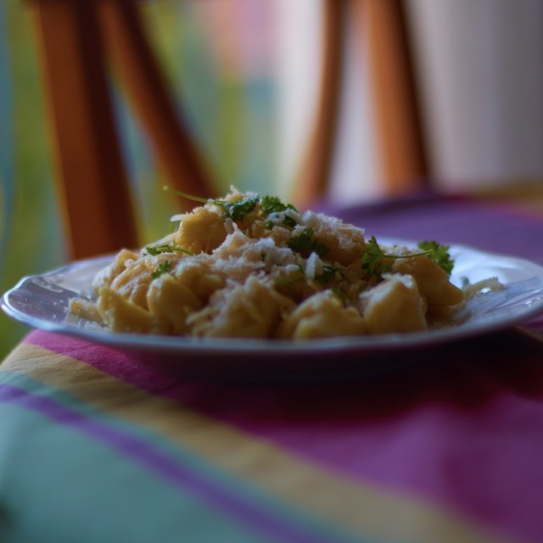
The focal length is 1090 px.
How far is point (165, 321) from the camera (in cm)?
47.6
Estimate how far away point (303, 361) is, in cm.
43.6
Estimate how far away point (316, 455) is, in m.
0.406
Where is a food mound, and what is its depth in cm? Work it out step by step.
Position in the image: (271, 277)
Endpoints: (97, 277), (461, 291)
Apparent size = sqrt((461 - 97)^2 + (291 - 277)^2) = 364 px
True size: about 16.5 cm
Depth = focal length * true size / apparent size = 1090 * 16.5 / 364 = 49.4 cm
